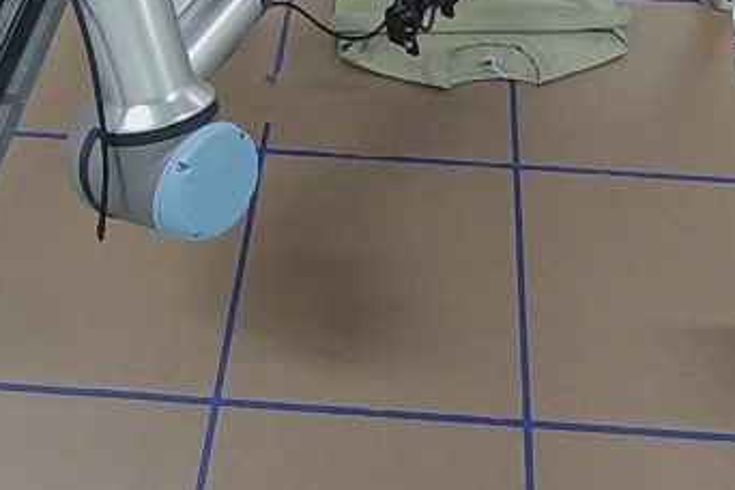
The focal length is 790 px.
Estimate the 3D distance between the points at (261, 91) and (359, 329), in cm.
46.0
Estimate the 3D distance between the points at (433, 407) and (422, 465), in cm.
7.3
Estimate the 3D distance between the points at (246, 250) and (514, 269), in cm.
38.7
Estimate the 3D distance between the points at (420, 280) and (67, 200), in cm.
54.2
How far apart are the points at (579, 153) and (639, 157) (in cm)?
9.3
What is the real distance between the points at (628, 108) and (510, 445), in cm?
60.4
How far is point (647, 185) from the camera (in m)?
1.217
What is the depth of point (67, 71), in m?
1.346
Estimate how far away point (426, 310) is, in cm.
109.4
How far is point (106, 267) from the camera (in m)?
1.131
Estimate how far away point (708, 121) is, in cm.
128.6
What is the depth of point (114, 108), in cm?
72.0
